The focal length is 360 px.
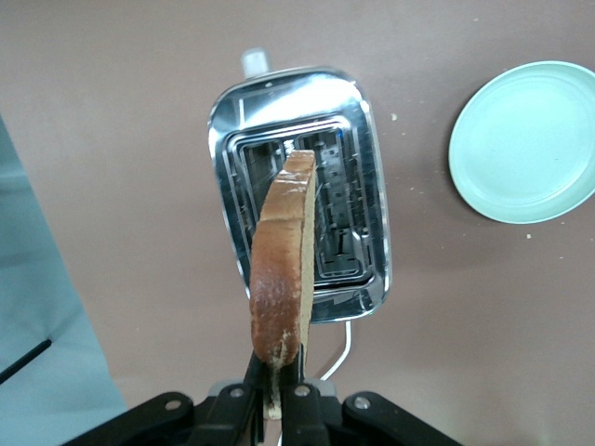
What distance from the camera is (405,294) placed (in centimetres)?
55.1

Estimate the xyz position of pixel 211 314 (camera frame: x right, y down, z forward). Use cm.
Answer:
(-15.0, 14.7, 60.3)

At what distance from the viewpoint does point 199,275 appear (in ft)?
1.908

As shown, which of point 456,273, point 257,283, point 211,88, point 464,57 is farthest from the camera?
point 456,273

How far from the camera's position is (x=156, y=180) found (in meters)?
0.539

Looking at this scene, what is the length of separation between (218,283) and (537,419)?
1.887 feet

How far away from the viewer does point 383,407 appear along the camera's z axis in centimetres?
10.7

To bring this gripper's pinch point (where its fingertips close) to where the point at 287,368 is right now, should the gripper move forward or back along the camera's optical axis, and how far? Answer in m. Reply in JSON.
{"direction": "back", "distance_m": 0.028}

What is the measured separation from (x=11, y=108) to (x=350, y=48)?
1.642 feet

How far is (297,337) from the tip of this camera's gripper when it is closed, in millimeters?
36

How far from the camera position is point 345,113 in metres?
0.309

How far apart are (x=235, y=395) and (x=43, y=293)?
1976 millimetres

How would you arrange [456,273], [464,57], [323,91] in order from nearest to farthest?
1. [323,91]
2. [464,57]
3. [456,273]

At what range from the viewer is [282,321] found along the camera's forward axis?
0.130 m

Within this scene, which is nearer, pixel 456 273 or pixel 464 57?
pixel 464 57

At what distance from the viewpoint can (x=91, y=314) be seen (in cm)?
63.2

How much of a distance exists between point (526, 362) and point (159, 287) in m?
0.604

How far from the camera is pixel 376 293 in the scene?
14.22 inches

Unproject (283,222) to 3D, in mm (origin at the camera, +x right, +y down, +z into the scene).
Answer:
(-7, -2, 143)

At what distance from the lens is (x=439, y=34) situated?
0.440m

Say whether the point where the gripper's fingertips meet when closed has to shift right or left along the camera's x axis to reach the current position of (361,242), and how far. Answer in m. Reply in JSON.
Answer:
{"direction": "right", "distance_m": 0.068}

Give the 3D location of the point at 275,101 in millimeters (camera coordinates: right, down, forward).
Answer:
(-22, -109, 311)

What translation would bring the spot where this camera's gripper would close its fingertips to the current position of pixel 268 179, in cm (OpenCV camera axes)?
(-2.0, -10.7, 17.3)

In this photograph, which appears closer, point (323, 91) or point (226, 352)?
point (323, 91)

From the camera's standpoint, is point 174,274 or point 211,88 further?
point 174,274

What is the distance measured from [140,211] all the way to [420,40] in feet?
1.520

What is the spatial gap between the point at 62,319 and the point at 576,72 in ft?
6.728
